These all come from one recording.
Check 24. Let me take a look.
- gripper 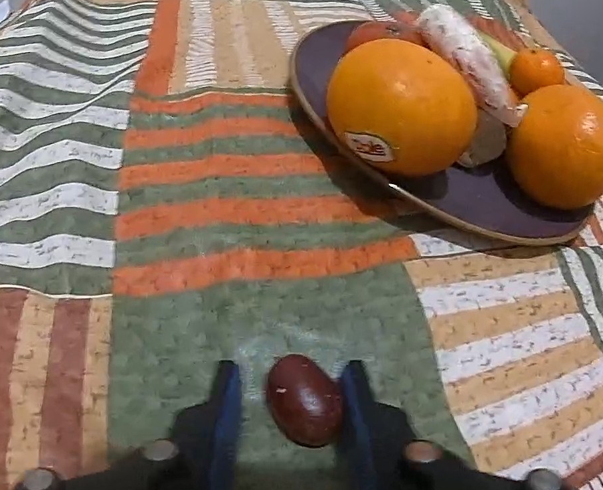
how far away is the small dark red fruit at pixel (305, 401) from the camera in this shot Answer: about 10.6 cm
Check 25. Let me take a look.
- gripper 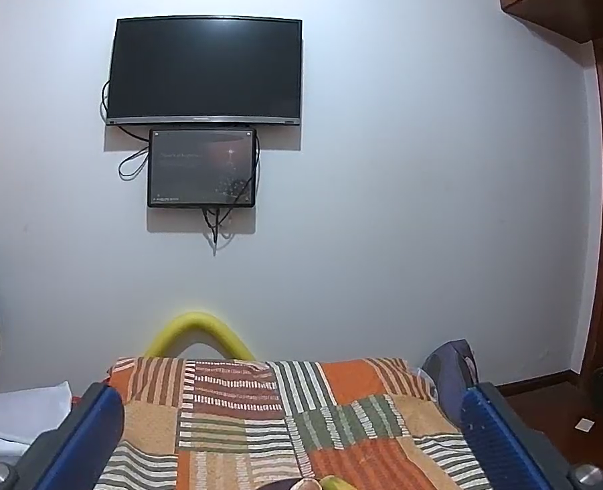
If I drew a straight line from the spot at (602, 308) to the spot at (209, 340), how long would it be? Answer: about 206.2 cm
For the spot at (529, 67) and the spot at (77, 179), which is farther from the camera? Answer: the spot at (529, 67)
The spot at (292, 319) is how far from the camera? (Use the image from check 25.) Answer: about 163.8 cm
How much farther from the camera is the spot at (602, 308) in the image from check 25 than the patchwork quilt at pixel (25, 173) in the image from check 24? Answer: 167.5 cm
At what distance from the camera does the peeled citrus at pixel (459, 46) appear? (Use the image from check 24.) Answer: about 16.4 cm
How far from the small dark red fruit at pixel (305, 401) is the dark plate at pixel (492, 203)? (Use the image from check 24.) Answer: about 14.2 cm
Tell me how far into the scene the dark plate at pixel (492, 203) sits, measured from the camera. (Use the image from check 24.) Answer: about 19.0 cm
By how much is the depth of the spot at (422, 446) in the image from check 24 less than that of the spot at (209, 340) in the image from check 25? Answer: 148.1 cm
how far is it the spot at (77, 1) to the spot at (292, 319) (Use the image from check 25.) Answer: about 164.2 cm
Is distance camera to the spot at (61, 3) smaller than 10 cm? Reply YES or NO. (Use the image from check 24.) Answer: NO
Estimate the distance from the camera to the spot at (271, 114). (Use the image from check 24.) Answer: about 19.7 cm
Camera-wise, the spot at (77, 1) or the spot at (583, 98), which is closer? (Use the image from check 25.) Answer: the spot at (77, 1)
